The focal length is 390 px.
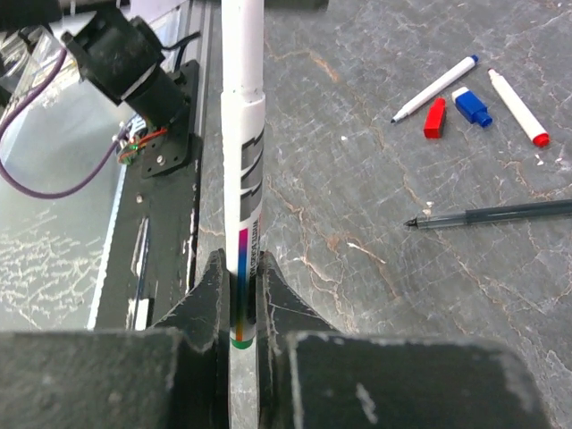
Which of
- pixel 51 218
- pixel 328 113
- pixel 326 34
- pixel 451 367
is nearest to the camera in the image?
pixel 451 367

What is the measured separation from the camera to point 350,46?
1.397ft

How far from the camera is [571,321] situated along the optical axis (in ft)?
0.749

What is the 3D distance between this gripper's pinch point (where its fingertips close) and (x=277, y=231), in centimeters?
19.5

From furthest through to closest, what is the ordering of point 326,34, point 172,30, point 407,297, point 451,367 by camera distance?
point 172,30 → point 326,34 → point 407,297 → point 451,367

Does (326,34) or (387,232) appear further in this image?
(326,34)

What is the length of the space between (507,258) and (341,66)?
0.256 m

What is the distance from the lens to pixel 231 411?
0.069 m

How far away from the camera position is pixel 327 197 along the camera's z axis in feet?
1.113

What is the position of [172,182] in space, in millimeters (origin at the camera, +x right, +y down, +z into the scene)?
(-132, -37, 438)

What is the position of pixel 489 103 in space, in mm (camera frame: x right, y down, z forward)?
(159, -87, 318)

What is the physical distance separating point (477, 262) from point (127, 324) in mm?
305

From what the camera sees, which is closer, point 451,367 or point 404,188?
point 451,367

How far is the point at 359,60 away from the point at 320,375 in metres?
0.420

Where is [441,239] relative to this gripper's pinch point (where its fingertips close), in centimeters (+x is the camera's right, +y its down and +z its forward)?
(12.3, 0.1, 13.2)

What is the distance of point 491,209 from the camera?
268 millimetres

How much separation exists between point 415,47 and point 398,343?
40.4cm

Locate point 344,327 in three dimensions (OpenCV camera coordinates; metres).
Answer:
(0.041, 0.080, 0.278)

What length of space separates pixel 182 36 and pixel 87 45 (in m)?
0.270

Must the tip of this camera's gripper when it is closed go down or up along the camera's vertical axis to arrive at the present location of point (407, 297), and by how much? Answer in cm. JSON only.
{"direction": "down", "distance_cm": 3.9}

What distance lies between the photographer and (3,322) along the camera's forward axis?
448 mm

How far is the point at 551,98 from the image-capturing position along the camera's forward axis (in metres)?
0.299

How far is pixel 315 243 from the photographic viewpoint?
32.1cm

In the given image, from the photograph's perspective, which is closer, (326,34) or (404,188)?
(404,188)

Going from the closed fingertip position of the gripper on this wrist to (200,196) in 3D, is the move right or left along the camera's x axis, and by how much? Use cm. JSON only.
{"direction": "left", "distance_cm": 7.8}

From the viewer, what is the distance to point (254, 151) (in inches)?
3.57

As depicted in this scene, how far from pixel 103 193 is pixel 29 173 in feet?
0.775
